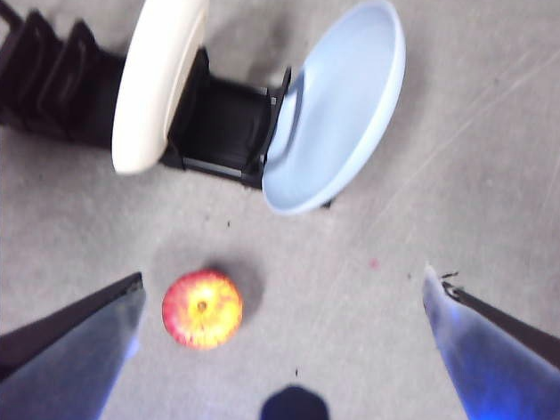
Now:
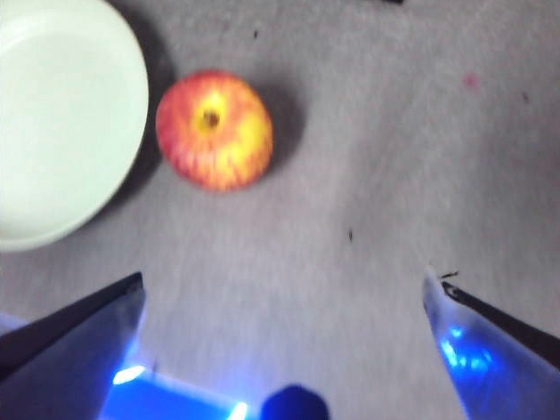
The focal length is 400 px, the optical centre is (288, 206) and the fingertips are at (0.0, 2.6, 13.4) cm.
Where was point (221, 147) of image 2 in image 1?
[210, 328]
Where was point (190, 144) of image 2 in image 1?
[187, 326]
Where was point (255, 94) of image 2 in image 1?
[232, 288]
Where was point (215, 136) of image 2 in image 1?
[205, 320]
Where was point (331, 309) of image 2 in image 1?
out of view
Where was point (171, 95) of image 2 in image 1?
[174, 291]
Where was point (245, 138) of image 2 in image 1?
[225, 320]
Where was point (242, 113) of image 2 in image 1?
[224, 303]
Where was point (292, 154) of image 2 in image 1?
[255, 312]
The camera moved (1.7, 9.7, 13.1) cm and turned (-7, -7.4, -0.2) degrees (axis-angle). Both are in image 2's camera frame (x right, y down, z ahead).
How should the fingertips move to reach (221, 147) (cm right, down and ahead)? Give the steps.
Same point in image 1: (210, 328)
Lens distortion: small
With the camera's turn undone = (210, 328) rotated by (7, 7.4, 0.2) degrees = (264, 275)
Parallax in y = 275 - 147 = 128 px
Pixels from centre = 275 - 206 = 69 px
Depth = (focal length * move down - pixels from centre * move ahead) / parallax = (400 * 9.7 - 69 * 13.1) / 128 = (3880 - 903.9) / 128 = 2976.1 / 128 = 23.3 cm
Right of the camera = (x - centre x) * depth / focal length = (221 - 288) * 23.3 / 400 = -3.9 cm
Down from the camera = (y - centre y) * depth / focal length = (147 - 206) * 23.3 / 400 = -3.4 cm
Offset = (right, down, depth) - fingertips = (-3.9, -3.4, 23.3) - (0.0, 2.6, 13.4) = (-3.9, -6.0, 9.9) cm
If I closed now, would that point be between the fingertips? no
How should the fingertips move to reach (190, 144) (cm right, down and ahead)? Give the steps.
Same point in image 1: (187, 326)
Lens distortion: small
With the camera's turn undone = (187, 326) rotated by (7, 7.4, 0.2) degrees = (242, 272)
Parallax in y = 272 - 144 = 128 px
Pixels from centre = 272 - 206 = 66 px
Depth = (focal length * move down - pixels from centre * move ahead) / parallax = (400 * 9.7 - 66 * 13.1) / 128 = (3880 - 864.6) / 128 = 3015.4 / 128 = 23.6 cm
Right of the camera = (x - centre x) * depth / focal length = (190 - 288) * 23.6 / 400 = -5.8 cm
Down from the camera = (y - centre y) * depth / focal length = (144 - 206) * 23.6 / 400 = -3.7 cm
Offset = (right, down, depth) - fingertips = (-5.8, -3.7, 23.6) - (0.0, 2.6, 13.4) = (-5.8, -6.3, 10.2) cm
If I closed now, would that point be between the fingertips? no
